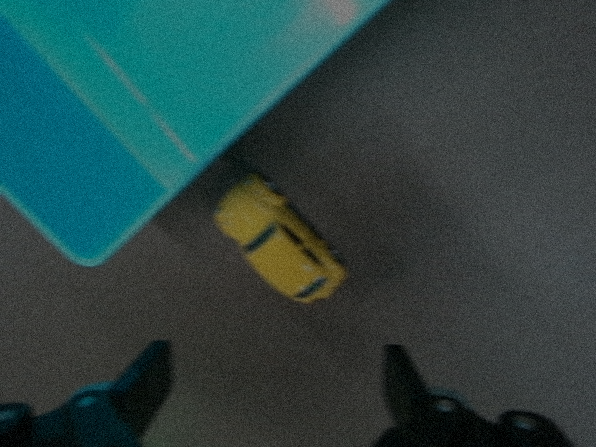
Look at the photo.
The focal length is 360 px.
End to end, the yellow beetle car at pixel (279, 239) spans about 10.4 centimeters.
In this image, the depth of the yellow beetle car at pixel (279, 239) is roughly 24.4 centimeters.
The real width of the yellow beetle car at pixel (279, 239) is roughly 4.9 centimeters.
